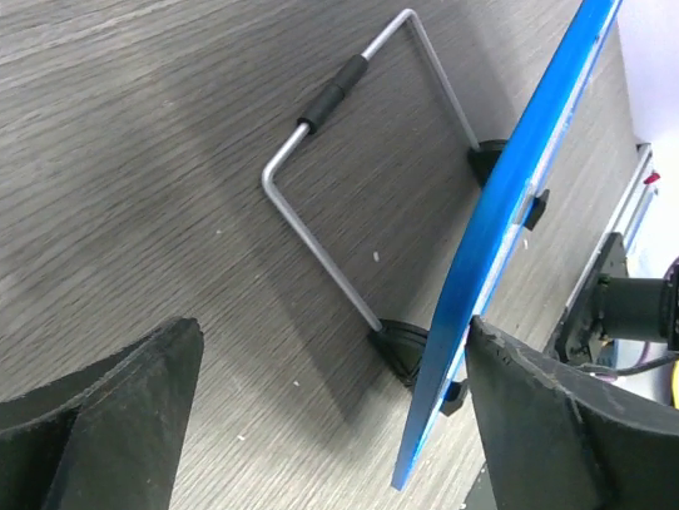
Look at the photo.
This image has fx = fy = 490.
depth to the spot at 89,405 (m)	0.083
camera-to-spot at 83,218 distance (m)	0.159
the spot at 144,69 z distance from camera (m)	0.174
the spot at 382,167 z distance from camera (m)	0.266
